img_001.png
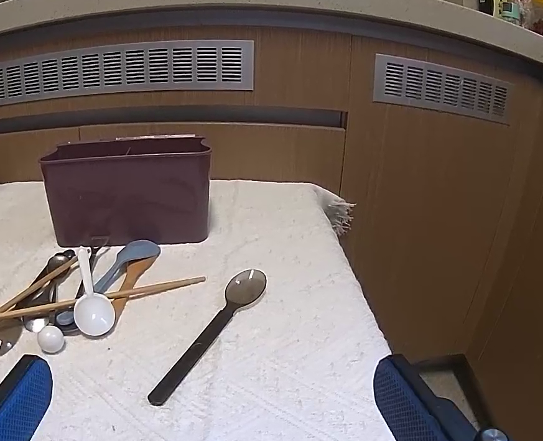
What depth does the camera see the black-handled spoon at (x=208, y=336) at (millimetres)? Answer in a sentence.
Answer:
From the viewpoint of this photo, the black-handled spoon at (x=208, y=336) is 281 millimetres away.
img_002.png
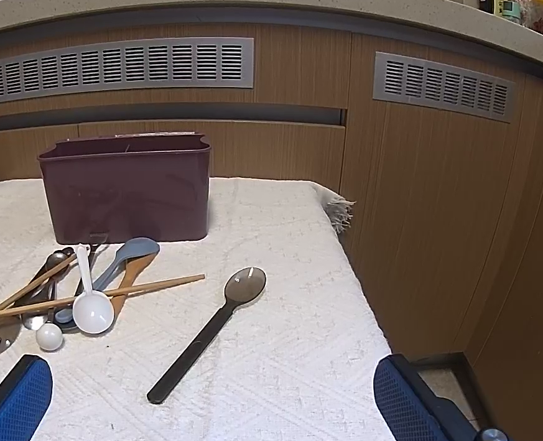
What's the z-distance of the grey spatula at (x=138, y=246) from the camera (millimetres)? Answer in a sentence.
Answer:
The grey spatula at (x=138, y=246) appears at a camera distance of 371 millimetres.
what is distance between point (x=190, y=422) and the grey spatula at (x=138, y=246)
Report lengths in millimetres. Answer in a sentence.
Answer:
The segment joining point (x=190, y=422) and the grey spatula at (x=138, y=246) has a length of 209 millimetres.
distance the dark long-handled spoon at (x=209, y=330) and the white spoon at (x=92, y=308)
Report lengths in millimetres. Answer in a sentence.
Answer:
In the real scene, the dark long-handled spoon at (x=209, y=330) and the white spoon at (x=92, y=308) are separated by 96 millimetres, point to point.
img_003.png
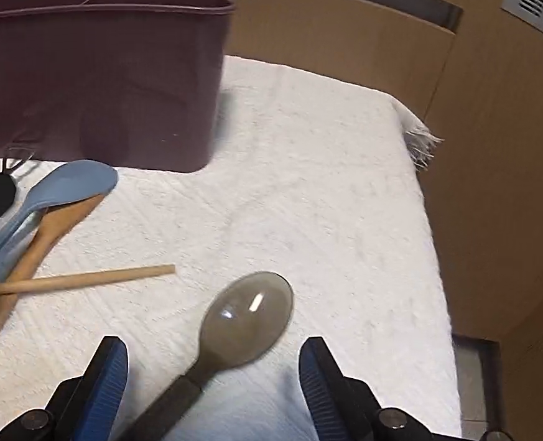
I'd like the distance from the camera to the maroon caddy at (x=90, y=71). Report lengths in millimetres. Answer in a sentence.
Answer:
The estimated depth of the maroon caddy at (x=90, y=71) from the camera is 177 millimetres.
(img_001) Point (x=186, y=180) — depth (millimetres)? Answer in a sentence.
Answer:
Along the camera's viewing axis, point (x=186, y=180) is 389 millimetres out.
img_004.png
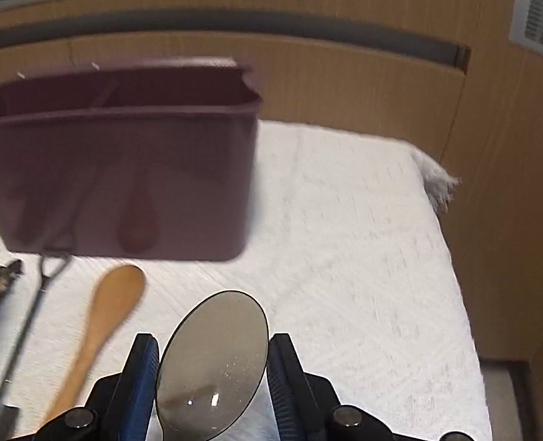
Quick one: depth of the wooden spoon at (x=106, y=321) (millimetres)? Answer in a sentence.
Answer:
The range from the camera to the wooden spoon at (x=106, y=321) is 190 millimetres.
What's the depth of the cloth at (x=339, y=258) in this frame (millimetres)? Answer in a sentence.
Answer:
The distance from the camera to the cloth at (x=339, y=258) is 253 millimetres.
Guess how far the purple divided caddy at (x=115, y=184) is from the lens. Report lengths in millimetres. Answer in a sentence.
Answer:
The purple divided caddy at (x=115, y=184) has a depth from the camera of 196 millimetres.
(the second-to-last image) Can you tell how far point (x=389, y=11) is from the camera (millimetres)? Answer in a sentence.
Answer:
The camera's distance to point (x=389, y=11) comes out to 339 millimetres.
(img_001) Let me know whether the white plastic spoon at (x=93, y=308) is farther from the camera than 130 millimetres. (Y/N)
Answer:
Y.
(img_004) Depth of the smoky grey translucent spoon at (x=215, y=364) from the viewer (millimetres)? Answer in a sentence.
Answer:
The smoky grey translucent spoon at (x=215, y=364) is at a depth of 109 millimetres.
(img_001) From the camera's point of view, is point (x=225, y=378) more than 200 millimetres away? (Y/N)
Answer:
Y.
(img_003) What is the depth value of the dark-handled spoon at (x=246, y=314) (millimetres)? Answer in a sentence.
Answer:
The camera sees the dark-handled spoon at (x=246, y=314) at a depth of 151 millimetres.
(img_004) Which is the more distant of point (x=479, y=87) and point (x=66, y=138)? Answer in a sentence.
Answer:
Checking point (x=479, y=87) against point (x=66, y=138), the farther from the camera turns out to be point (x=479, y=87).
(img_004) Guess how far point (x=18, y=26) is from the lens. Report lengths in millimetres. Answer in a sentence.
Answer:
Looking through the camera, point (x=18, y=26) is about 348 millimetres away.
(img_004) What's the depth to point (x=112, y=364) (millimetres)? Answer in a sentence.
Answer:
In camera coordinates, point (x=112, y=364) has a depth of 176 millimetres.
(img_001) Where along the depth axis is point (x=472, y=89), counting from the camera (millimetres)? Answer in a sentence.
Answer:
The range from the camera to point (x=472, y=89) is 585 millimetres.
